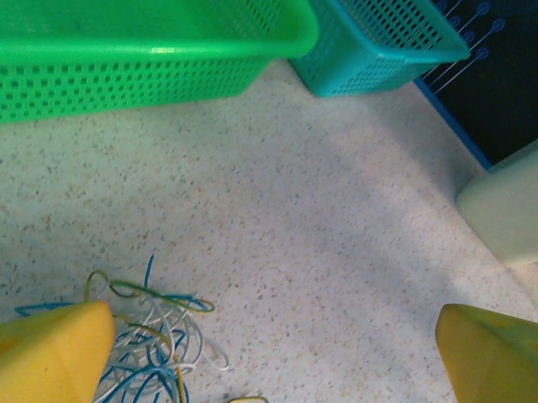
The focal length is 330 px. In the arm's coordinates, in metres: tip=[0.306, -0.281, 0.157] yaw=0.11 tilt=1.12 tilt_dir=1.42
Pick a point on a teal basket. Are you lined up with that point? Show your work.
Teal basket: at (376, 45)
Spot straight below the gripper: (165, 369)
Gap right in the picture ≈ 0.126 m
Gap up in the picture ≈ 0.280 m
Picture right, in the arm's axes = (cos(yaw), sin(yaw)) = (cos(0.11), sin(0.11)) = (0.994, 0.110)
Picture up, in the arm's axes = (-sin(yaw), cos(yaw)) = (-0.110, 0.994)
Move = gap right * picture right + gap up * picture up = 0.126 * (0.994, 0.110) + 0.280 * (-0.110, 0.994) = (0.094, 0.292) m
New position = tip + move = (0.306, -0.281) + (0.094, 0.292) = (0.400, 0.011) m
Distance to move = sqrt(0.094^2 + 0.292^2) = 0.307 m
Lined up (within 0.02 m)? 0.307 >= 0.02, so no
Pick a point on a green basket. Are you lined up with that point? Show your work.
Green basket: at (77, 56)
Spot straight below the gripper: (165, 369)
Gap right in the picture ≈ -0.091 m
Gap up in the picture ≈ 0.133 m
Picture right, in the arm's axes = (cos(yaw), sin(yaw)) = (cos(0.11), sin(0.11)) = (0.994, 0.110)
Picture up, in the arm's axes = (-sin(yaw), cos(yaw)) = (-0.110, 0.994)
Move = gap right * picture right + gap up * picture up = -0.091 * (0.994, 0.110) + 0.133 * (-0.110, 0.994) = (-0.105, 0.122) m
New position = tip + move = (0.306, -0.281) + (-0.105, 0.122) = (0.201, -0.159) m
Distance to move = sqrt((-0.105)^2 + 0.122^2) = 0.161 m
Lined up (within 0.02 m)? 0.161 >= 0.02, so no
